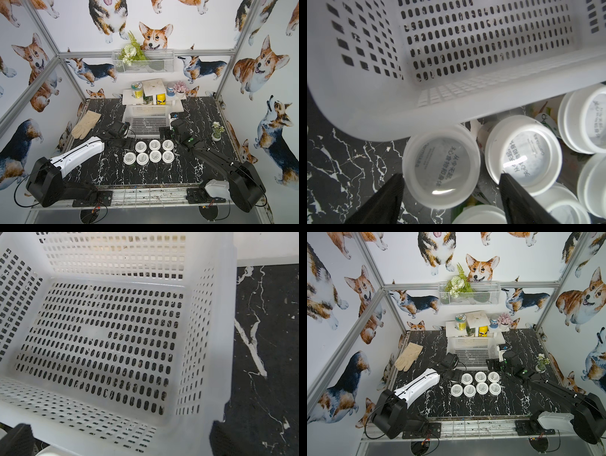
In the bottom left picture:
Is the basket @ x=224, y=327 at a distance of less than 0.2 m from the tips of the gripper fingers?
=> Yes
